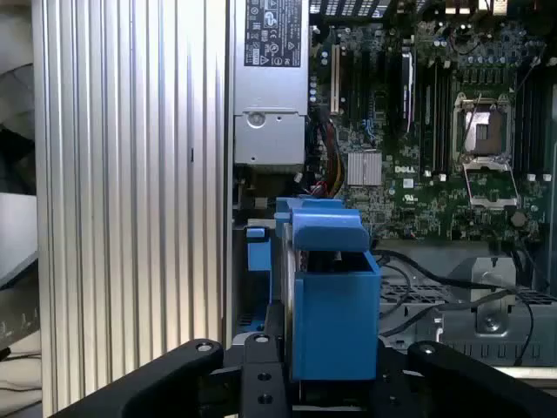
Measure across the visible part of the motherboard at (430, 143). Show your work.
Actual size ≈ 28.0 cm
Edges: (430, 19), (430, 238)
Size in pixels = 238 - 19 = 219 px
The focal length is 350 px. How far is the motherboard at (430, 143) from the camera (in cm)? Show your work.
Distance = focal length * actual size / size in pixels = 350 * 28.0 / 219 = 44.7 cm
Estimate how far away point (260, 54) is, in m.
0.304
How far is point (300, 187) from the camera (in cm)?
43.3
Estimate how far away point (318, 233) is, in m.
0.092
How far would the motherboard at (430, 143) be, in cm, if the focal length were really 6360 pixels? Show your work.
Distance = focal length * actual size / size in pixels = 6360 * 28.0 / 219 = 813.2 cm
